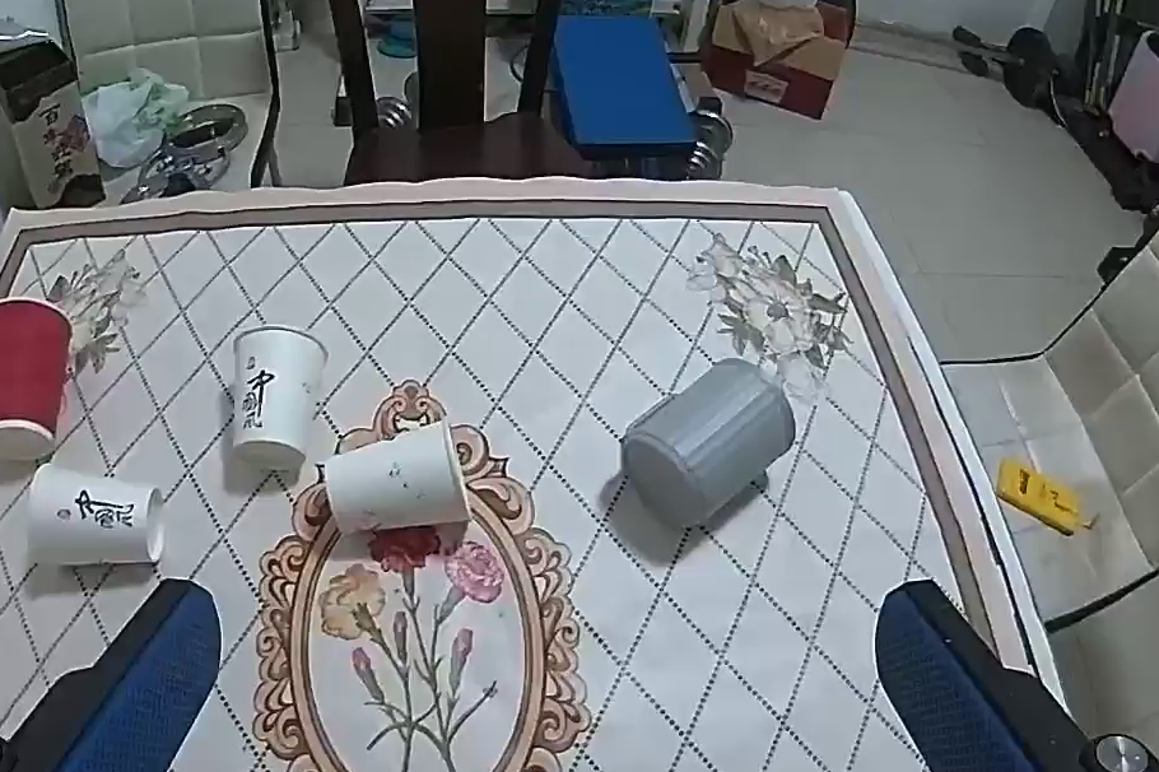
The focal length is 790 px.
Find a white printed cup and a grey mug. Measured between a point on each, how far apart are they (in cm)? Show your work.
White printed cup: pixel (275, 399), depth ≈ 52.5 cm
Grey mug: pixel (708, 441), depth ≈ 50.9 cm
Difference across the image ≈ 29.7 cm
Depth difference = 52.5 - 50.9 = 1.6 cm
Distance = √(difference across the image² + depth difference²) = √(29.7² + 1.6²) = 29.7 cm
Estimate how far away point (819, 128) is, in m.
2.167
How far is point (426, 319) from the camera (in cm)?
65.1
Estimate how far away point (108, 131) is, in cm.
111.0
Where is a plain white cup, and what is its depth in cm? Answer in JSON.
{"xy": [399, 475], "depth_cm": 49.4}
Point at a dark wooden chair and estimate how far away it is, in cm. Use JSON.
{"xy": [445, 4], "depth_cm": 118.4}
